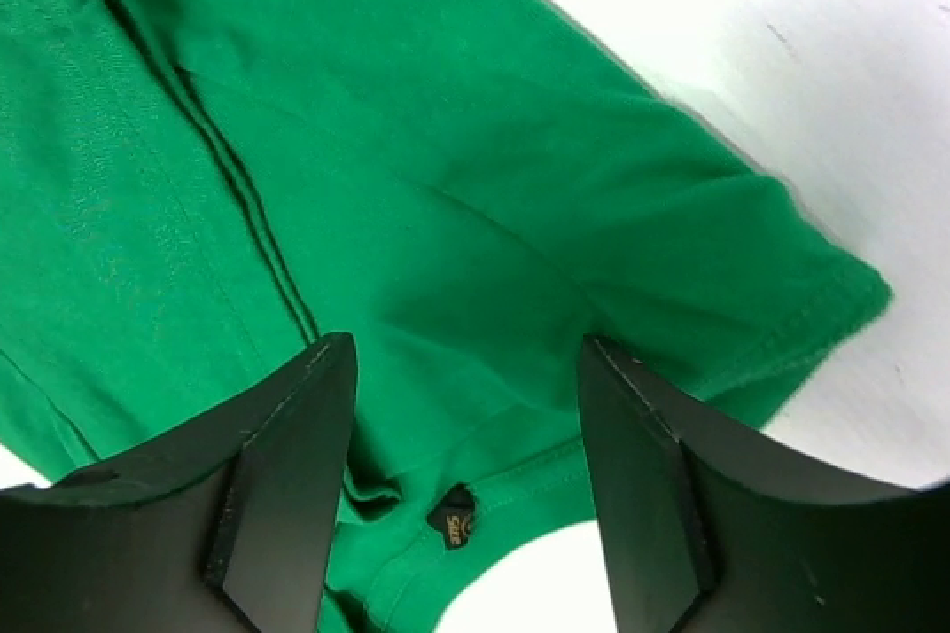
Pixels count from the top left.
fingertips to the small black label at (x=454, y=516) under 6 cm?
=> No
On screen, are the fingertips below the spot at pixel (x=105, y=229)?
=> Yes
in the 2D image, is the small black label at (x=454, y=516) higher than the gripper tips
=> No
